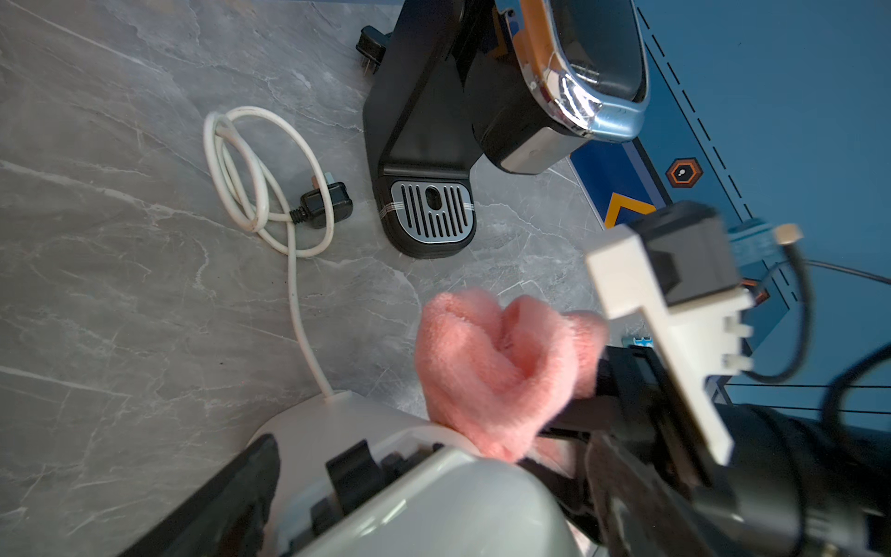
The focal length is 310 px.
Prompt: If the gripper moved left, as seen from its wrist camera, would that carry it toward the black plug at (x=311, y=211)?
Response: yes

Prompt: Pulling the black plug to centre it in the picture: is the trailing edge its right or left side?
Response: left

